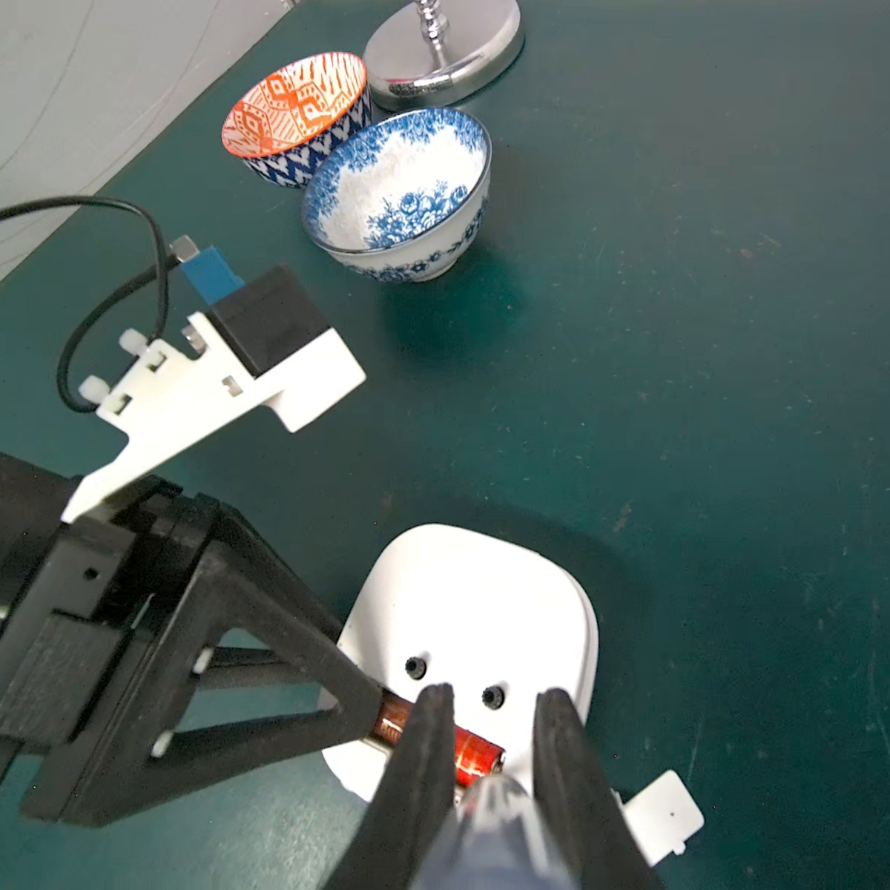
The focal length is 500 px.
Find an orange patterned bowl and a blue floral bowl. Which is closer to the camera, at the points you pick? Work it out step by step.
Orange patterned bowl: at (302, 113), depth ≈ 41.3 cm
Blue floral bowl: at (396, 196), depth ≈ 34.2 cm
Depths: 34.2 < 41.3
Closer to the camera: blue floral bowl
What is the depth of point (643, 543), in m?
0.22
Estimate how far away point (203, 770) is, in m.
0.14
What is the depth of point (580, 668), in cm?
17.0
